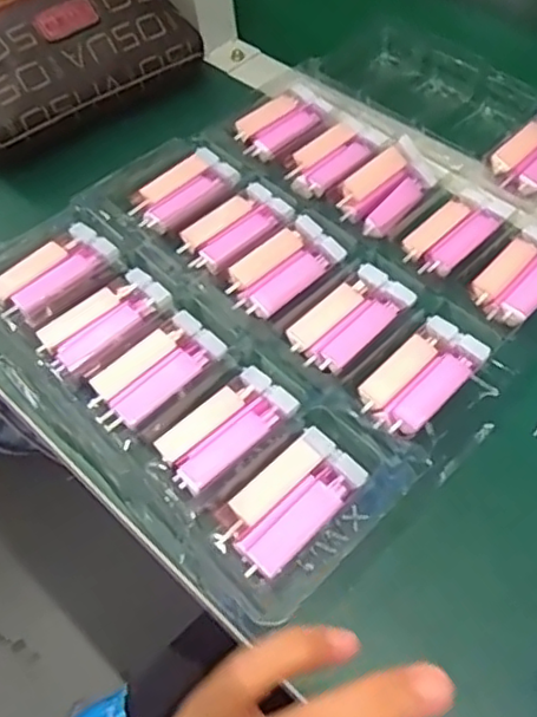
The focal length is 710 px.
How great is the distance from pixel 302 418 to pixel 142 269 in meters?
0.145

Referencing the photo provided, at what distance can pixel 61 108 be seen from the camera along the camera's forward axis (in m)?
0.497

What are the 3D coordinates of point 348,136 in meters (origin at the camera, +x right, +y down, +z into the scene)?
(0.058, -0.160, 0.495)

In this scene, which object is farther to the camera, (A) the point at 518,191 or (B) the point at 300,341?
(A) the point at 518,191

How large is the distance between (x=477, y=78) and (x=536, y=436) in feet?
0.964

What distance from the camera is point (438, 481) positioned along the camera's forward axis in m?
0.357

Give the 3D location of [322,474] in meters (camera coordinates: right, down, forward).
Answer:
(0.027, 0.056, 0.353)

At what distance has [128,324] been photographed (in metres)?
0.411

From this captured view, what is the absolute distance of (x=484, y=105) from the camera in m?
0.527

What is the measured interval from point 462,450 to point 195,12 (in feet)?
1.385

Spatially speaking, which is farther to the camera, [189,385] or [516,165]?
[516,165]

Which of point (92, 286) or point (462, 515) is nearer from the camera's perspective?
point (462, 515)

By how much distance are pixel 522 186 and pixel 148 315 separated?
26.0cm

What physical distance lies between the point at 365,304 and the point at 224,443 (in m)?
0.118

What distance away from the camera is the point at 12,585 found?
1.182m

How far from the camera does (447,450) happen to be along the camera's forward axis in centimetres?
36.5

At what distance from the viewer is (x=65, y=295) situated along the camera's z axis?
434 millimetres

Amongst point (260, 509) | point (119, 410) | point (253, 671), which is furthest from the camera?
point (119, 410)

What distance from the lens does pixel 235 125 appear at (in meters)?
0.501

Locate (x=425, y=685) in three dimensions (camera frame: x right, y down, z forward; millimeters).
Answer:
(48, 98, 219)

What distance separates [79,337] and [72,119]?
0.642ft

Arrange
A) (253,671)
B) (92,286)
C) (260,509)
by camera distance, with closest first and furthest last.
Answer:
(253,671)
(260,509)
(92,286)

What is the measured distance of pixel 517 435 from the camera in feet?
1.207
